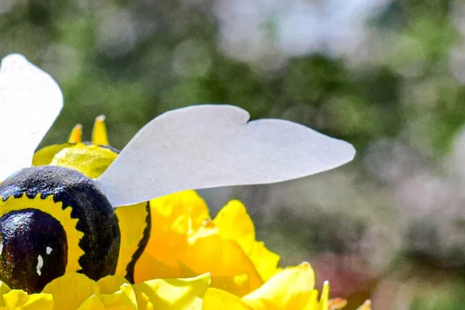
Query: the depth at the white wing located at column 217, row 153?
A. 14.3 in B. 22.9 in C. 9.0 in
Result: C
Query: What's the 3D distance the white wing located at column 217, row 153 to the wooden bumblebee ornament located at column 91, row 176?
Result: 0.8 in
Query: Length of the straight line joining the surface at column 280, row 299 and the surface at column 230, row 136?
A. 0.5 in B. 0.3 in C. 1.0 in
Result: C
Query: How much distance separates the camera from the wooden bumblebee ornament?
A. 16.1 in B. 3.1 in C. 5.4 in D. 9.3 in
Result: D
Query: Estimate how far from the lens the surface at column 160, row 138 is.
A. 4.5 in B. 9.0 in C. 3.2 in D. 6.4 in
Result: B
Query: Measure the surface at column 160, row 138 to the surface at column 157, row 241, straight line.
Result: 0.8 in
